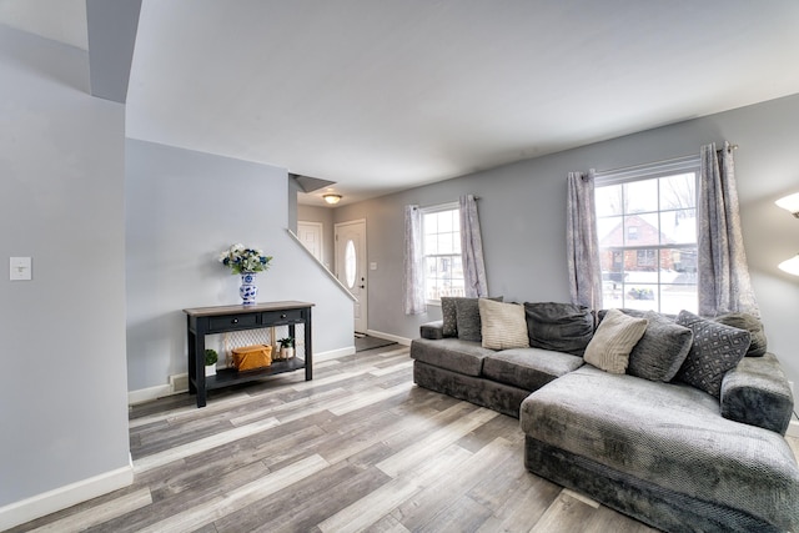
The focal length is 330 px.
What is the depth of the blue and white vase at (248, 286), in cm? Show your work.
Endpoints: (247, 272), (249, 305)
Physical span: about 34.5 cm
Span in the image = sqrt((249 - 247)^2 + (305 - 272)^2) = 33 px
Depth = focal length * physical span / span in the image = 330 * 34.5 / 33 = 345.0 cm
